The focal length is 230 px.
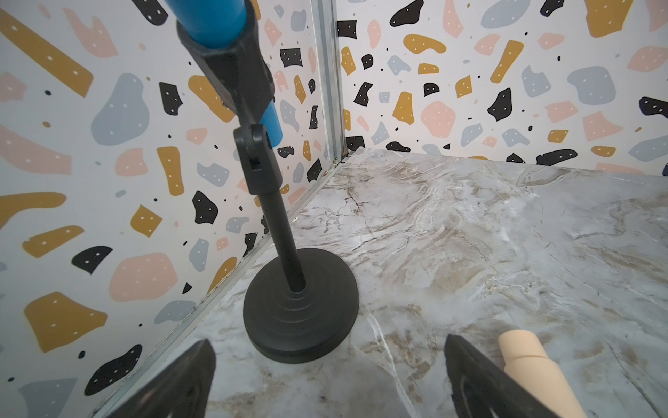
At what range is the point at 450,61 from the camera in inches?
14.16

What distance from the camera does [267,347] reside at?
195mm

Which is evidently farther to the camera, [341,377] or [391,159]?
[391,159]

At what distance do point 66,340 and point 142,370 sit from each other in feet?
0.224

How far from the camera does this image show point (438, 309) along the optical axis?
0.213 metres

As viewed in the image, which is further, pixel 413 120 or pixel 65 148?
pixel 413 120

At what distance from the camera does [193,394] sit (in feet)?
0.257

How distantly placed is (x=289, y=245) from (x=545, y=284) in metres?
0.239

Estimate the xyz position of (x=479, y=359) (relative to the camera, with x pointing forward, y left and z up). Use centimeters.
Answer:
(7.4, -4.7, -4.2)

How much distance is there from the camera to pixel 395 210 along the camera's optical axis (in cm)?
32.8

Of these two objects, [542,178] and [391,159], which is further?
[391,159]

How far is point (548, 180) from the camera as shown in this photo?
339 mm

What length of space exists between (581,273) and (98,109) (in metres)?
0.453

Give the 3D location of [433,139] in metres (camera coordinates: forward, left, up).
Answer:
(0.429, -0.190, 0.135)

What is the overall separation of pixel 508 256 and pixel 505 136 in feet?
0.750

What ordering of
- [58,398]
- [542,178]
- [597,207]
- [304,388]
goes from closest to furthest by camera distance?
[304,388], [58,398], [597,207], [542,178]

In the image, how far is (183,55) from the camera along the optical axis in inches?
9.64

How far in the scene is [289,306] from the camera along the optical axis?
0.214 meters

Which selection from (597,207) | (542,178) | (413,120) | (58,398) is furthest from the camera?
(413,120)

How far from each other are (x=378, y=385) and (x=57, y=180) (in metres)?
0.287

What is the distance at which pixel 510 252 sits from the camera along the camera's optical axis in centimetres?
25.0

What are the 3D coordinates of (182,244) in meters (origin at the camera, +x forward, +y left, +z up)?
(0.273, 0.173, -0.029)

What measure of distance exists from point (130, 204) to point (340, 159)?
377mm
